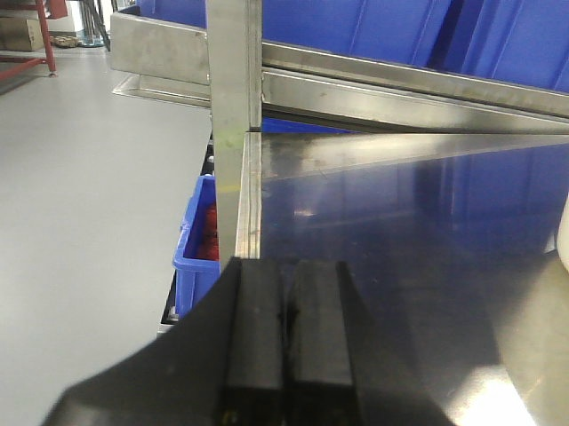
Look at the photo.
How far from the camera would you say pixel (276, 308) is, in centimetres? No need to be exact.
Approx. 9 cm
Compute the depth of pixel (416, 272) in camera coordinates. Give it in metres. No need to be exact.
Approx. 0.32 m
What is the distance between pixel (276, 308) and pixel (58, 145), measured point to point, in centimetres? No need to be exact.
Approx. 233 cm
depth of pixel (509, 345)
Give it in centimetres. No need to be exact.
Approx. 25 cm
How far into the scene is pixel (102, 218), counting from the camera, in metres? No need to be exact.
Approx. 1.63 m
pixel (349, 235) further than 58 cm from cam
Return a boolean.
False
